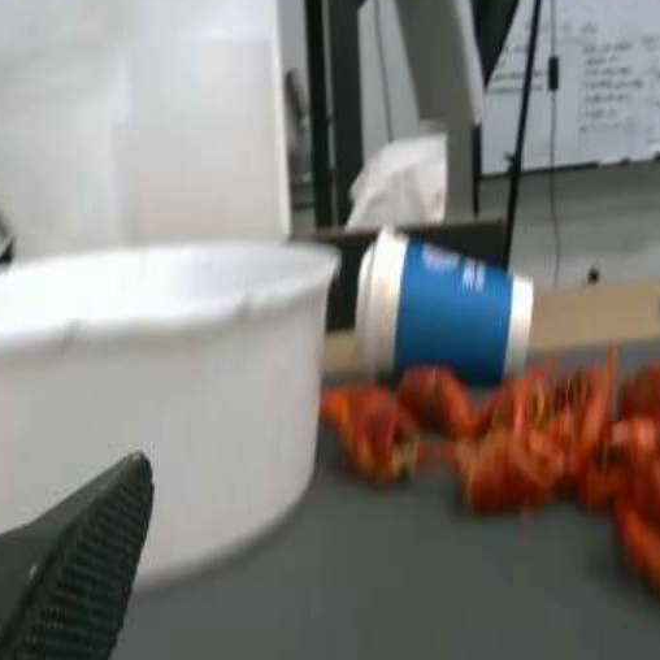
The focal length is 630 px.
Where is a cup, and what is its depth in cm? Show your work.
Location: (437, 307)
Edges: (357, 298), (532, 316)
Apparent size = sqrt((532 - 357)^2 + (316 - 298)^2) = 176 px
True size: about 12.7 cm
Distance = focal length * true size / apparent size = 630 * 12.7 / 176 = 45.5 cm
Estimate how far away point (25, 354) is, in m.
0.23
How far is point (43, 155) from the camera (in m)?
0.68
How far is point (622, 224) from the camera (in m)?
2.75
